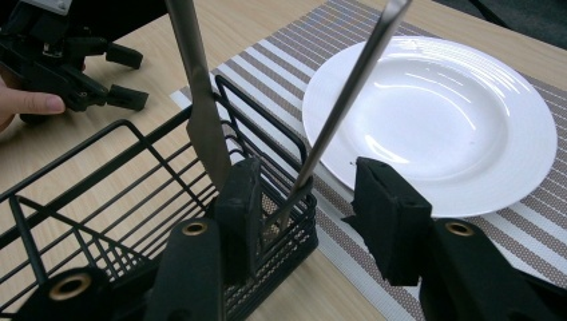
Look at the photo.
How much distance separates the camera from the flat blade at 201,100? The depth is 15cm.
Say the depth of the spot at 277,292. I'd say 22cm.
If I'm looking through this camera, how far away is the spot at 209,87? Somewhere near 15cm.
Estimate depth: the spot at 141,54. The depth is 38cm.
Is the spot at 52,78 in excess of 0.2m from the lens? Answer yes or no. yes
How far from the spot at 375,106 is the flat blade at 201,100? I get 21cm.
